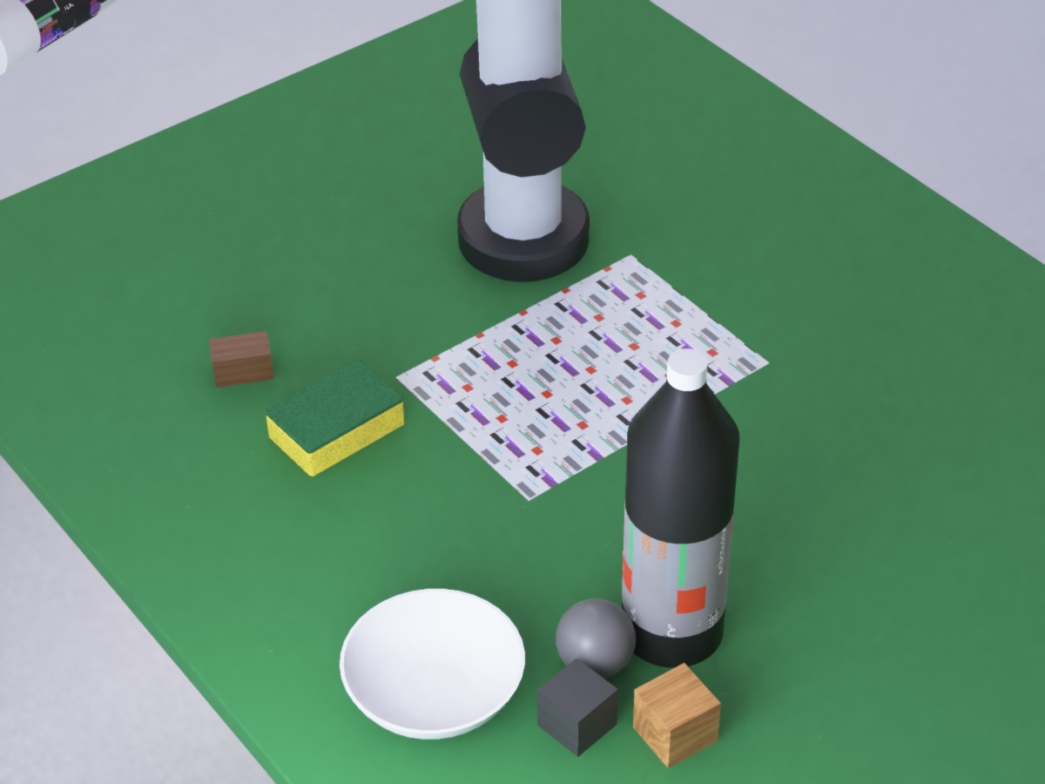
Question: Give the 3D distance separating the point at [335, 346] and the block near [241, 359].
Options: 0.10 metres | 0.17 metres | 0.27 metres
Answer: 0.10 metres

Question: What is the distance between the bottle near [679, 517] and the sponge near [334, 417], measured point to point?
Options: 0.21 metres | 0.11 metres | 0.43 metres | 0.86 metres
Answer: 0.43 metres

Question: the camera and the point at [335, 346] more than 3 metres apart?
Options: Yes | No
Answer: No

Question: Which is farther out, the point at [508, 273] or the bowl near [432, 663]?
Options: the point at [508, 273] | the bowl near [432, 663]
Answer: the point at [508, 273]

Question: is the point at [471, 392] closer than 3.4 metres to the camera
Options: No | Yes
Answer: Yes

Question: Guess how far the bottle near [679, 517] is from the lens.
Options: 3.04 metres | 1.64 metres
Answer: 1.64 metres

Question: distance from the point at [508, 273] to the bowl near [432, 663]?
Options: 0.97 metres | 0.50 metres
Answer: 0.50 metres

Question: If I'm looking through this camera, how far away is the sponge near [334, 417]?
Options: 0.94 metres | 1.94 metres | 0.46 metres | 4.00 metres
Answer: 1.94 metres

